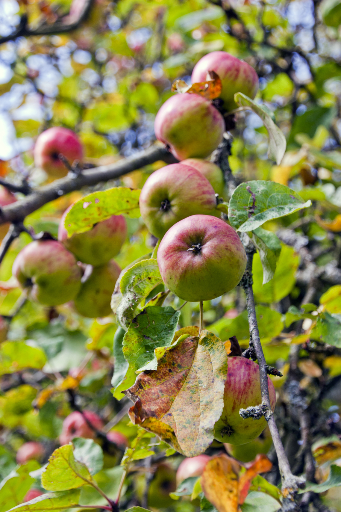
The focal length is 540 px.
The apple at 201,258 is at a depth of 394 millimeters.
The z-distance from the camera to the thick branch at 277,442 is 320 millimeters.
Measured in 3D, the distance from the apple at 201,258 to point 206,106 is 197 millimeters.
